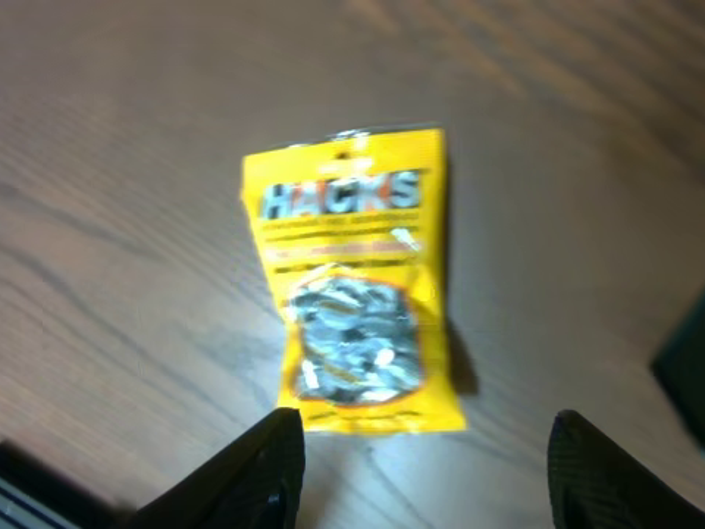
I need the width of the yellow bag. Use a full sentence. The estimated width of the yellow bag is 3.7 in.
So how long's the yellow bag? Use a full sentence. Based on the photo, the length of the yellow bag is estimated at 6.5 in.
